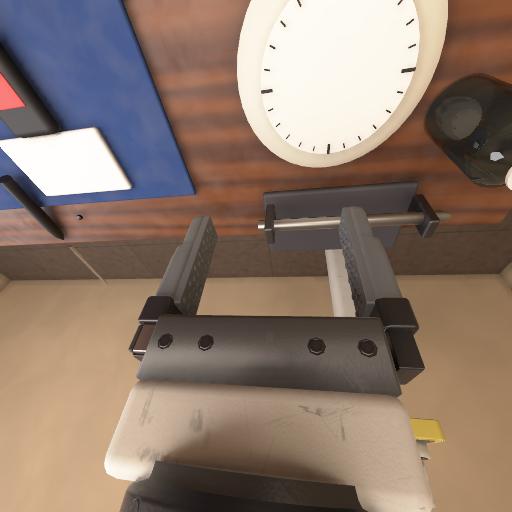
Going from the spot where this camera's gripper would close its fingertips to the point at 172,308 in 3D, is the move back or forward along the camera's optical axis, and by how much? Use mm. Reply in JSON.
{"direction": "back", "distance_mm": 37}

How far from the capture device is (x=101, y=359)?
61.01 inches

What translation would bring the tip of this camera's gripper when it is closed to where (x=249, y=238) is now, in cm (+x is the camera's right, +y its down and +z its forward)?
(-5.2, -9.5, 138.0)

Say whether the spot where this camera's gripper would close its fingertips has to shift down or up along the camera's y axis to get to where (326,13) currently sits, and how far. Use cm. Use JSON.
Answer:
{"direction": "up", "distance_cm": 18.5}

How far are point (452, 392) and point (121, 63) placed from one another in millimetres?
1696

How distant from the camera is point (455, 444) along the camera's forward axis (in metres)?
1.035

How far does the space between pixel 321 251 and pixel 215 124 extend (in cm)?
134.0

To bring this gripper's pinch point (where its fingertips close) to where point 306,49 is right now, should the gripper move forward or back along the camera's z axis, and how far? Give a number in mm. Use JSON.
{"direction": "forward", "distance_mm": 84}

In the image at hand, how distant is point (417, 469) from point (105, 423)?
1.760 meters

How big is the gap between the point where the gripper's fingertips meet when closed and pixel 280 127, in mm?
186

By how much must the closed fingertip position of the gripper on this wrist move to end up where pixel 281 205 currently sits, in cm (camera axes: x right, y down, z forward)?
(3.0, -6.1, 23.6)

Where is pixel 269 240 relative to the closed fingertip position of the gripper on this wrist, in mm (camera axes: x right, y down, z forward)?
(8, -2, 179)

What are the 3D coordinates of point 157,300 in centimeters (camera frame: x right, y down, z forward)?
(-3.8, 1.7, 9.0)

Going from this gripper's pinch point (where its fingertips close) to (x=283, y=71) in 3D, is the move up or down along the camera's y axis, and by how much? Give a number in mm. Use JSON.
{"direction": "up", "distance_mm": 161}

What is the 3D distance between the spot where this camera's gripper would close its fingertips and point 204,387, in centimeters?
8.9

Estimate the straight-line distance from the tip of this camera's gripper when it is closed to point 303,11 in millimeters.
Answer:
200

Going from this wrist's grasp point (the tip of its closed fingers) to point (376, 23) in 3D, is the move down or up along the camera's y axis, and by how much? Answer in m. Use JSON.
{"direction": "up", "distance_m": 0.178}

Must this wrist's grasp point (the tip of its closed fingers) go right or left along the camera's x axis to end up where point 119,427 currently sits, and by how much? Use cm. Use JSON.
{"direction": "left", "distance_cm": 4.3}

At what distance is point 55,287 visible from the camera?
2.070 metres

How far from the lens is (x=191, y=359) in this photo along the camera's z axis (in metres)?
0.066
